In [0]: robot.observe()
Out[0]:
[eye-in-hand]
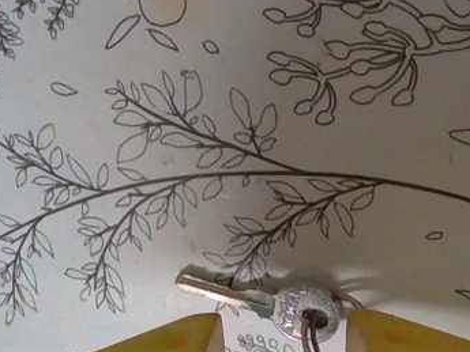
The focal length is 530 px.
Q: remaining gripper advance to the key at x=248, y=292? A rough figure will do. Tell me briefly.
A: Approximately 16 mm.
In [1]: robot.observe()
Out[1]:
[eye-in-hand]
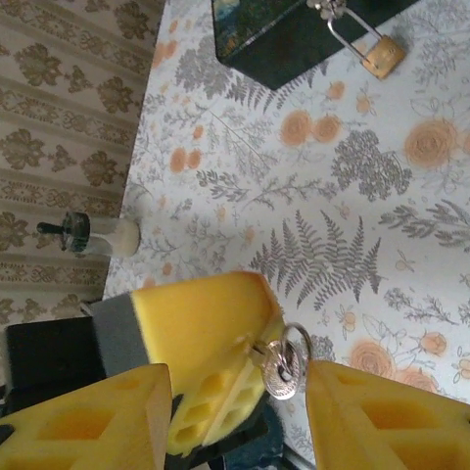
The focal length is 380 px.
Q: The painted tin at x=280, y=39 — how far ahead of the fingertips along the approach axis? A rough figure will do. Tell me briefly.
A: 341 mm ahead.
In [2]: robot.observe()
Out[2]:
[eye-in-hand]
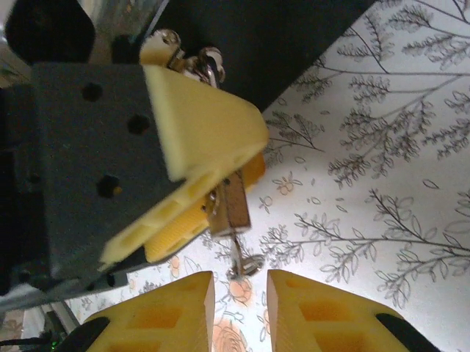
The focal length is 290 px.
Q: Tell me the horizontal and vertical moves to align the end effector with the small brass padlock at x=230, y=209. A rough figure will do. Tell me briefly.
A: Correction is 3 mm to the left and 23 mm up.
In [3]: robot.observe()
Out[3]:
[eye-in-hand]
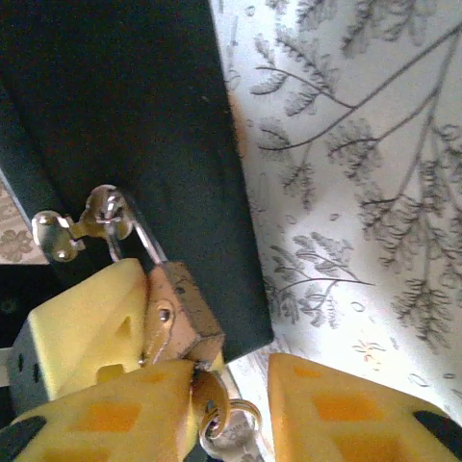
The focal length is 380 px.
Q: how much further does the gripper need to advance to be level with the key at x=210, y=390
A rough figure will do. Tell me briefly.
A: 7 mm from the fingertips.
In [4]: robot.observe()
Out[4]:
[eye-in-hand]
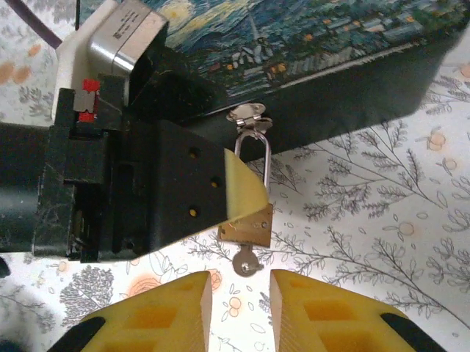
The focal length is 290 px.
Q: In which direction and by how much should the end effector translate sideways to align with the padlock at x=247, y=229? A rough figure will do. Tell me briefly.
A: Estimate: 5 mm to the right.
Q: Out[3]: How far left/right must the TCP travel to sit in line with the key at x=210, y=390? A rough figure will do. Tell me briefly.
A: My estimate is 4 mm to the left.
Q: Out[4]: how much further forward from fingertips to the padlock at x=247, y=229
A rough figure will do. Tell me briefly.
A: 58 mm along the approach axis.
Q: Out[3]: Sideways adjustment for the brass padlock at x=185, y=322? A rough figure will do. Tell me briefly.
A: About 11 mm to the left, I think.
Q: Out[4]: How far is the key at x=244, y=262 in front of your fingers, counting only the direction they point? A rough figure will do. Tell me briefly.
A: About 51 mm, forward only.
